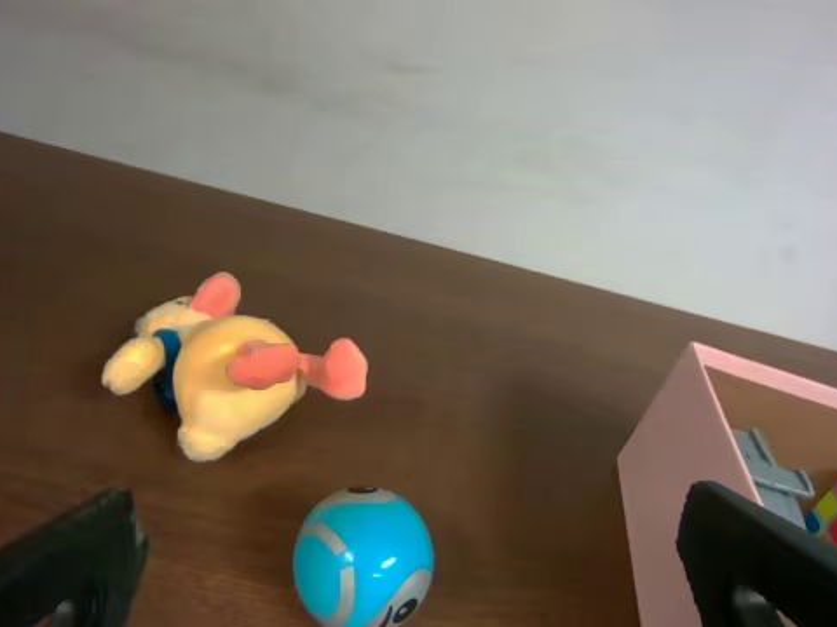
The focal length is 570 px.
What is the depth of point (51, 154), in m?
0.562
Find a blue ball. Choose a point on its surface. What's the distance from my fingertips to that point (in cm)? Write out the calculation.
Where the fingertips would meet: at (412, 515), depth ~ 9.5 cm
Blue ball: at (363, 546), depth ~ 21.6 cm
Ahead = object depth - fingertip depth = 21.6 - 9.5 = 12.1 cm
Right of the fingertips ~ -2.0 cm
Down from the fingertips ~ 5.5 cm
Distance = sqrt(ahead**2 + right**2 + down**2) = sqrt(12.1**2 + (-2.0)**2 + 5.5**2) = 13.4 cm
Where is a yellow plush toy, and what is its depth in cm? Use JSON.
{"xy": [227, 364], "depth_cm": 27.6}
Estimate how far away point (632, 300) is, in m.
0.631
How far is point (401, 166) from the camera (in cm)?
57.9
